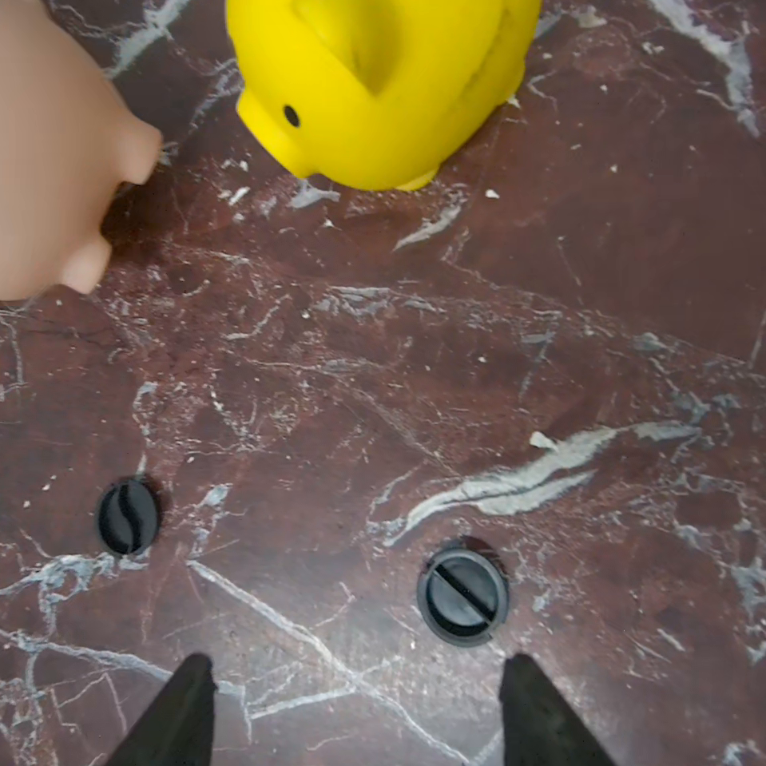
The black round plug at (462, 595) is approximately 36 mm in width.
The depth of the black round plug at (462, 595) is 217 mm.
